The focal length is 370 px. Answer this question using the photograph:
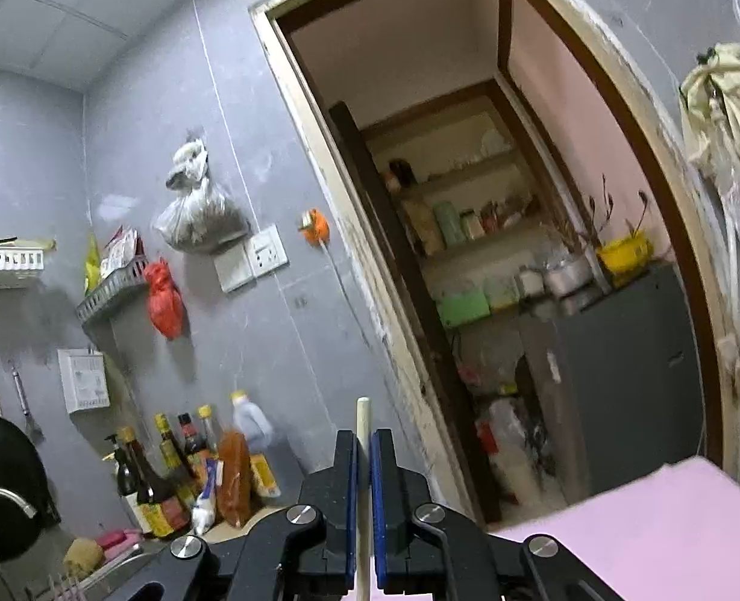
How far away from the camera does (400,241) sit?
158.4 cm

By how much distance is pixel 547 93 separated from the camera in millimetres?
1319

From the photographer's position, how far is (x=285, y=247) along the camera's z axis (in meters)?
0.74

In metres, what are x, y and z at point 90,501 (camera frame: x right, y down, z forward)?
(-0.682, 0.464, 0.604)

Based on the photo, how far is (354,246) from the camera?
2.369 feet

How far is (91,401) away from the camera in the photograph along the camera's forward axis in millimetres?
691

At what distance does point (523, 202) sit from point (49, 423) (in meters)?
2.20

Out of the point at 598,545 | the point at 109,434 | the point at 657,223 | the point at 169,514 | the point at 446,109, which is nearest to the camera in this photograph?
the point at 598,545

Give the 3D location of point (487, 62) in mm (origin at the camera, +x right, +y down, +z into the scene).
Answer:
(678, -1398, 1751)

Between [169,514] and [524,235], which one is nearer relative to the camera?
[169,514]

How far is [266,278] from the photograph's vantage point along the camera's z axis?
75.8cm

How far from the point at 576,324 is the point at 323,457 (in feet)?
2.49

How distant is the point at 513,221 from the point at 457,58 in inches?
40.96

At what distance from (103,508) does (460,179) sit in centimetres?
214.0

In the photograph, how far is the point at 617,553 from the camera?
23.0 centimetres

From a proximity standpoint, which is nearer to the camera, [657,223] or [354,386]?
[354,386]

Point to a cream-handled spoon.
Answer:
(363, 543)

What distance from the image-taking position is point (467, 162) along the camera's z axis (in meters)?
1.92
